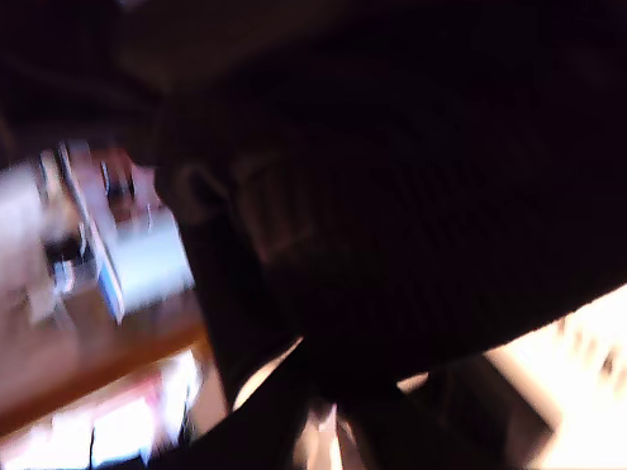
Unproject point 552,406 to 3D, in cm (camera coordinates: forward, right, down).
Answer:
(30.9, 12.8, 9.1)

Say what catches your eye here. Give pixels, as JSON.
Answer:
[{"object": "waistband", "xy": [450, 218]}]

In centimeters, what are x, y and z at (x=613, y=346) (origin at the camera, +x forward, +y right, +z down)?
(26.5, 13.7, 5.1)

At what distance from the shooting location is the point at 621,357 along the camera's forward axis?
0.264 meters

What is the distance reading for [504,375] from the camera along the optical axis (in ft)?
1.105

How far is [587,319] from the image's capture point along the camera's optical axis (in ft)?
0.898

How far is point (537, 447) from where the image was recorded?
31.8cm

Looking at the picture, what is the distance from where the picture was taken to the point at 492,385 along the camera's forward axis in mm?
339

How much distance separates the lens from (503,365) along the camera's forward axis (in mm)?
335

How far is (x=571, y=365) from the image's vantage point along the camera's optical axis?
0.289 meters

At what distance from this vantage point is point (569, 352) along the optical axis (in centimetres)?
28.9
